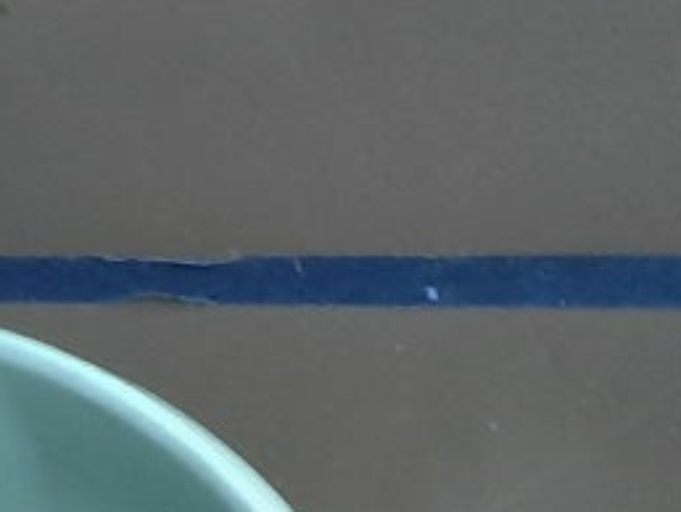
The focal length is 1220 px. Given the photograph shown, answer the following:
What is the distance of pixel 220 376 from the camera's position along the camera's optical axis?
0.818 ft

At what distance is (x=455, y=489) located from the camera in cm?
23.9

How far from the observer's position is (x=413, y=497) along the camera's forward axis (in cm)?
24.0

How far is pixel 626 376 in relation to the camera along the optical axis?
0.231 m

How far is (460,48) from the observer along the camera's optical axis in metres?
0.238

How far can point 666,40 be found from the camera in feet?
0.752

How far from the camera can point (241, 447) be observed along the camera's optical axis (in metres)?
0.248

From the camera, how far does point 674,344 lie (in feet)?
0.753

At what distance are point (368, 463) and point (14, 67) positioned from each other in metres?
0.112

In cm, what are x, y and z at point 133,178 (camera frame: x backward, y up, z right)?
(-25.3, 1.6, -4.3)

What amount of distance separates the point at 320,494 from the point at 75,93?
98 mm

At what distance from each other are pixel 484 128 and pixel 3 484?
110mm

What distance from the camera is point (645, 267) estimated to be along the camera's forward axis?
0.756ft

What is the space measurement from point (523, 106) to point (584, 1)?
2.3cm

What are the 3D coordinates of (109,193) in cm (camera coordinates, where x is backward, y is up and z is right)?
(-25.5, 1.3, -4.8)

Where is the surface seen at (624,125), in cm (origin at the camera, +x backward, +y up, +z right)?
(-23.1, 2.5, 5.4)

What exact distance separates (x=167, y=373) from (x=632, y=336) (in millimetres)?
93

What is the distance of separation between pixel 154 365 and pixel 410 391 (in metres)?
0.053
